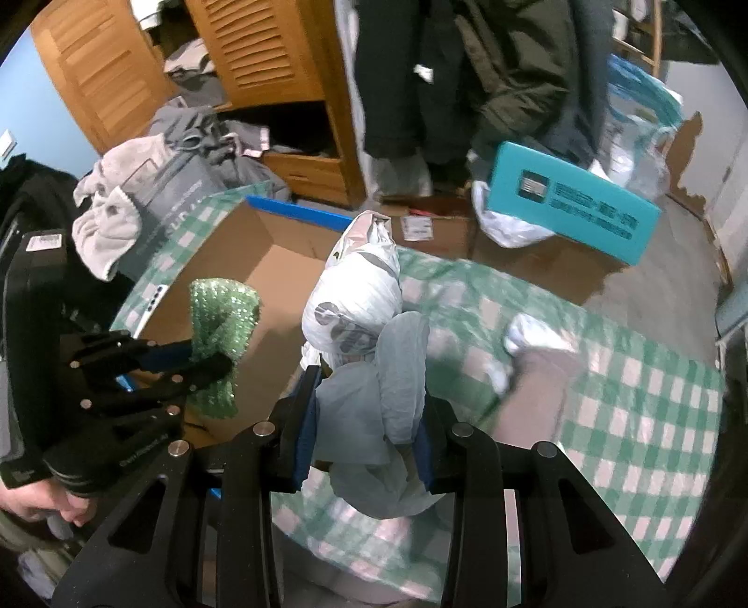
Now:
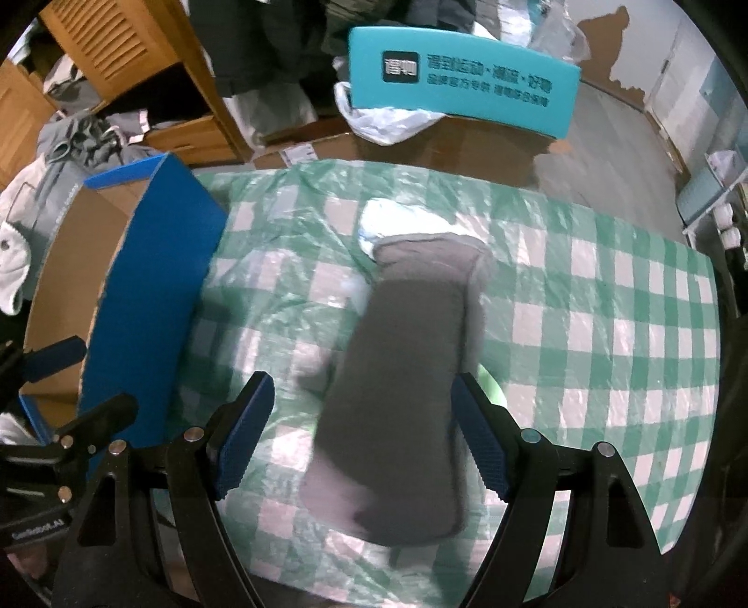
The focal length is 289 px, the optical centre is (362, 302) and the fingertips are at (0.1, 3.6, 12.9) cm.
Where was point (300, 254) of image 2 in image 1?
[459, 336]
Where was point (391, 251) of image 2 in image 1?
[532, 355]
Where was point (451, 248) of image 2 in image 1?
[565, 359]
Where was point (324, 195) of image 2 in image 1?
[480, 295]
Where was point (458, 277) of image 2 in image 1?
[566, 379]
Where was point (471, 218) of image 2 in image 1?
[570, 334]
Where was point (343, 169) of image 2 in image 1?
[495, 277]
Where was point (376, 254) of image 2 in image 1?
[520, 353]
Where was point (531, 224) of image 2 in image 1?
[604, 344]
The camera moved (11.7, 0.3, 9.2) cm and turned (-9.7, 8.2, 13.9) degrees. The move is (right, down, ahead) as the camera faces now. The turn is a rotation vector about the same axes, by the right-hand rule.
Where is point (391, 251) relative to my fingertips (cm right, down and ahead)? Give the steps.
Same point in image 1: (532, 355)
Lens distortion: too large to triangulate
Depth by eye: about 17.8 cm
Right of the camera = (x - centre x) * depth / focal length = (391 - 362) * 17.8 / 289 = 1.8 cm
Down from the camera = (y - centre y) * depth / focal length = (251 - 302) * 17.8 / 289 = -3.1 cm
From the fingertips = (right, down, depth) - fingertips = (1.8, -3.1, 17.8) - (0.1, 3.6, 12.9) = (1.7, -6.7, 4.9) cm
If I closed now, would that point be between the fingertips? no
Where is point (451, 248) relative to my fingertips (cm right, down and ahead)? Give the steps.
Same point in image 1: (565, 359)
Lens distortion: too large to triangulate
Depth by eye: about 17.3 cm
Right of the camera: about 5.6 cm
Down from the camera: about -3.4 cm
From the fingertips = (right, down, depth) - fingertips = (5.6, -3.4, 17.3) - (0.1, 3.6, 12.9) = (5.5, -7.0, 4.4) cm
If I closed now, would that point be between the fingertips? no
